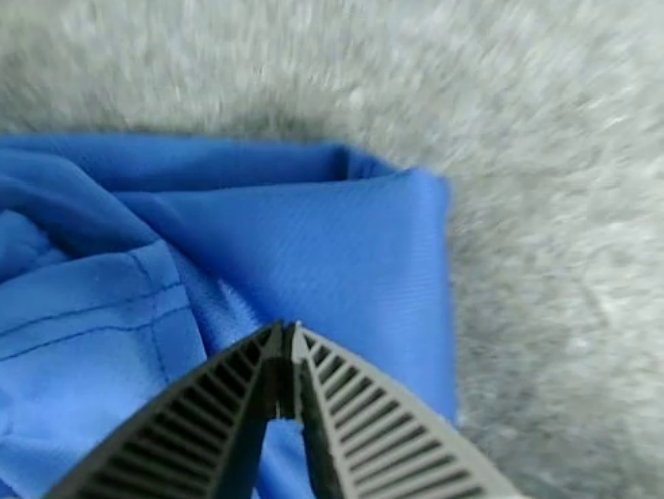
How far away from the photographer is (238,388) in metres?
0.109

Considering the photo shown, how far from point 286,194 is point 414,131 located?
0.037 meters

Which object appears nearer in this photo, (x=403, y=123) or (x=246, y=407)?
(x=246, y=407)

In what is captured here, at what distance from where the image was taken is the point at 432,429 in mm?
97

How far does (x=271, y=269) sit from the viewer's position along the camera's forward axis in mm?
159

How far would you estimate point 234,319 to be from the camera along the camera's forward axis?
0.164 meters

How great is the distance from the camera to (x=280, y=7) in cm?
15.0

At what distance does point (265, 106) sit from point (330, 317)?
0.186ft

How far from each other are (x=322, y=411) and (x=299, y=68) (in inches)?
3.53

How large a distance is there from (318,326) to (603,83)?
95 millimetres

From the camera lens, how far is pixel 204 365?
110 millimetres

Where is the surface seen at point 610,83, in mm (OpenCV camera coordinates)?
(70, -42, 158)

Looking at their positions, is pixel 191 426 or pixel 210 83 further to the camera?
pixel 210 83

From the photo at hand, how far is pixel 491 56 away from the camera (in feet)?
0.510

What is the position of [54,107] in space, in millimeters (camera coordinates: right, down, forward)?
(-71, -36, 155)

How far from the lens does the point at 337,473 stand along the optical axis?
0.292ft

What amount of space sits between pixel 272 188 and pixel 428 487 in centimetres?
9.0

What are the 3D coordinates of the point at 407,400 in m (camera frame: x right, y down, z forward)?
(0.013, 0.025, 0.104)

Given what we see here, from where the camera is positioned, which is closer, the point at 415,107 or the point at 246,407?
the point at 246,407

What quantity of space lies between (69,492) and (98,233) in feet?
0.310

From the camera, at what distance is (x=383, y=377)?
109mm
